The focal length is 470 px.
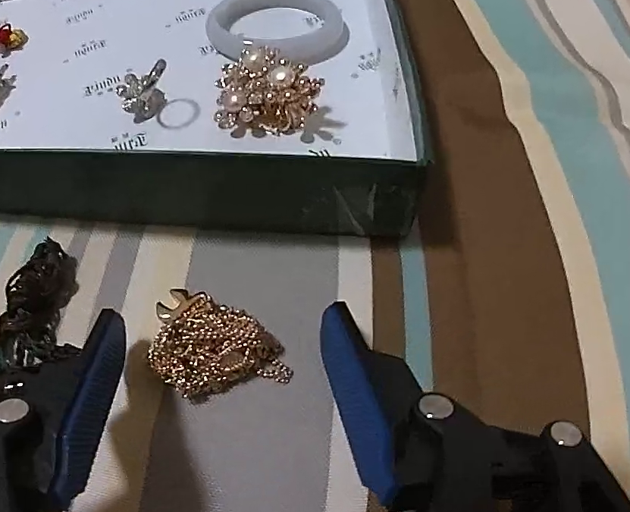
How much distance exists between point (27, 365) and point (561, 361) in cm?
15.6

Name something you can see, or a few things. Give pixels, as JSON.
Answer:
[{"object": "dark cord bracelet", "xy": [33, 299]}, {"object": "gold chain", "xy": [217, 352]}]

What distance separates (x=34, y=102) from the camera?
0.601 ft

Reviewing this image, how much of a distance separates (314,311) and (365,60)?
128mm

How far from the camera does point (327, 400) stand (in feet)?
0.394

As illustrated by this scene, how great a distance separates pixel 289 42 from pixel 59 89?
11.4 cm

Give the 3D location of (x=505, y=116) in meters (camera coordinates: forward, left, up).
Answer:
(0.182, -0.084, 0.056)

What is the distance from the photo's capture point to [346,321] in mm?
113

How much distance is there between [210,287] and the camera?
137 millimetres

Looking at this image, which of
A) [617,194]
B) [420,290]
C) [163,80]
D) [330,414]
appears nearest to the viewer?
[330,414]

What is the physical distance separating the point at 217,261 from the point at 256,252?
0.012 m

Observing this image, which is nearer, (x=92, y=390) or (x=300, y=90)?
(x=92, y=390)

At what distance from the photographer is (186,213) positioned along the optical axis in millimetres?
141

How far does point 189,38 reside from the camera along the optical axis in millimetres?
212

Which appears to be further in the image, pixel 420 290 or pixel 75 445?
pixel 420 290

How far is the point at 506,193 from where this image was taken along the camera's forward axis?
16.0cm

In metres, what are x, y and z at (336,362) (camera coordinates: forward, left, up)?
(0.110, -0.006, -0.025)

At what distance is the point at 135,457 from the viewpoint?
10.7cm
